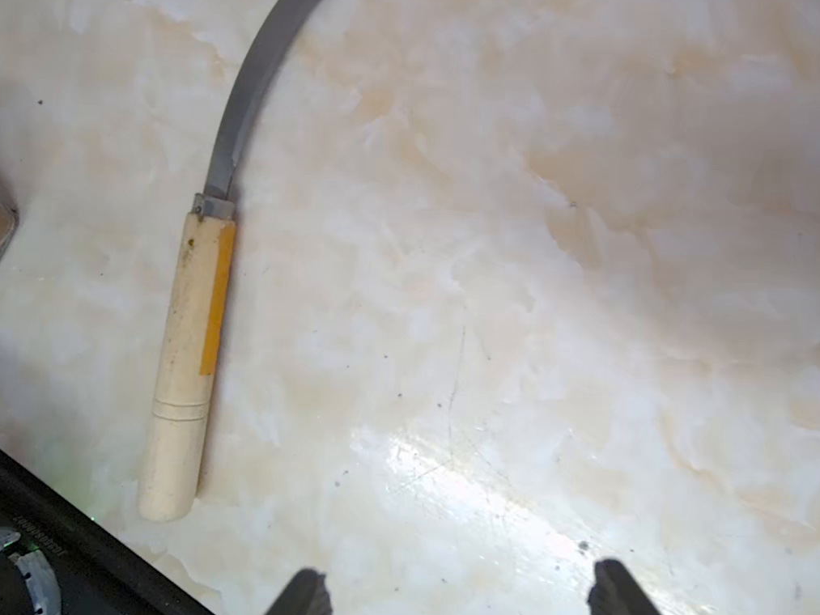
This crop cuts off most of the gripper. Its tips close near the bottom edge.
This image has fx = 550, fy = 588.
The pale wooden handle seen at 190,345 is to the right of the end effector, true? No
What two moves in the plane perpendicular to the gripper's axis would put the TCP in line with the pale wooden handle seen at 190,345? Left 11.9 centimeters / down 3.6 centimeters
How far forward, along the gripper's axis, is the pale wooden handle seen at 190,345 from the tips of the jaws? Approx. 13.7 centimeters
